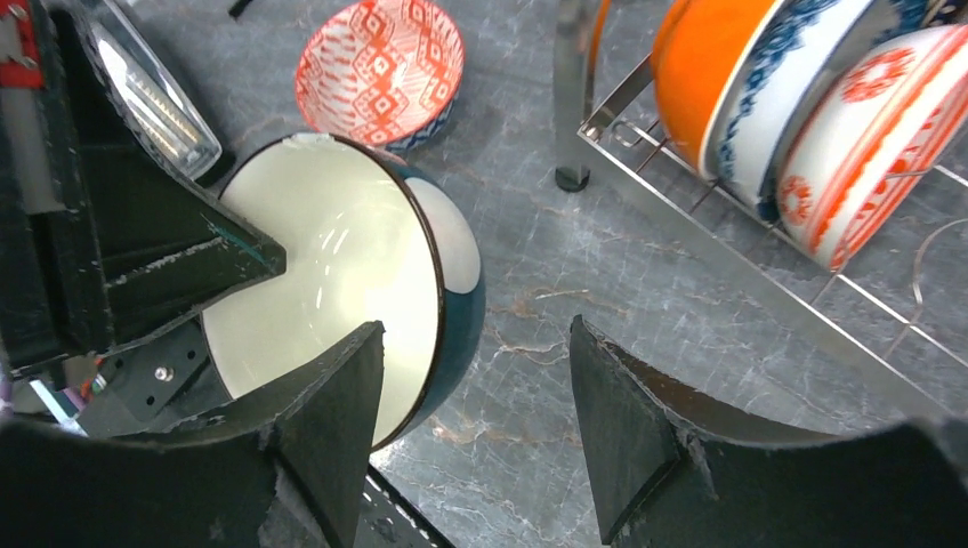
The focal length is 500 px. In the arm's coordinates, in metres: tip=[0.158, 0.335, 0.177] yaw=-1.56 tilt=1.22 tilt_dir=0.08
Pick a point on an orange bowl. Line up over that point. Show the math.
Orange bowl: at (710, 29)
Going straight down, the gripper lands at: (526, 387)
Gap right in the picture: about 0.095 m
Gap up in the picture: about 0.138 m
Picture right, in the arm's axes = (cos(yaw), sin(yaw)) = (cos(-1.56), sin(-1.56)) = (0.011, -1.000)
Picture up, in the arm's axes = (-sin(yaw), cos(yaw)) = (1.000, 0.011)
Move = gap right * picture right + gap up * picture up = 0.095 * (0.011, -1.000) + 0.138 * (1.000, 0.011) = (0.139, -0.093) m
Target = tip + move = (0.158, 0.335) + (0.139, -0.093) = (0.297, 0.242) m
Distance to move = sqrt(0.139^2 + (-0.093)^2) = 0.167 m
Lined up before moving (within 0.02 m)? 0.167 >= 0.02, so no
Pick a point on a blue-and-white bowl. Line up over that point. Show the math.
Blue-and-white bowl: at (821, 33)
Going straight down, the gripper lands at: (526, 387)
Gap right in the picture: about 0.130 m
Gap up in the picture: about 0.118 m
Picture right, in the arm's axes = (cos(yaw), sin(yaw)) = (cos(-1.56), sin(-1.56)) = (0.011, -1.000)
Picture up, in the arm's axes = (-sin(yaw), cos(yaw)) = (1.000, 0.011)
Move = gap right * picture right + gap up * picture up = 0.130 * (0.011, -1.000) + 0.118 * (1.000, 0.011) = (0.119, -0.129) m
Target = tip + move = (0.158, 0.335) + (0.119, -0.129) = (0.277, 0.206) m
Distance to move = sqrt(0.119^2 + (-0.129)^2) = 0.176 m
Lined up before moving (within 0.02 m)? 0.176 >= 0.02, so no
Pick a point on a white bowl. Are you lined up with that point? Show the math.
White bowl: at (885, 120)
Going straight down, the gripper lands at: (526, 387)
Gap right in the picture: about 0.150 m
Gap up in the picture: about 0.083 m
Picture right, in the arm's axes = (cos(yaw), sin(yaw)) = (cos(-1.56), sin(-1.56)) = (0.011, -1.000)
Picture up, in the arm's axes = (-sin(yaw), cos(yaw)) = (1.000, 0.011)
Move = gap right * picture right + gap up * picture up = 0.150 * (0.011, -1.000) + 0.083 * (1.000, 0.011) = (0.085, -0.149) m
Target = tip + move = (0.158, 0.335) + (0.085, -0.149) = (0.243, 0.186) m
Distance to move = sqrt(0.085^2 + (-0.149)^2) = 0.172 m
Lined up (within 0.02 m)? 0.172 >= 0.02, so no
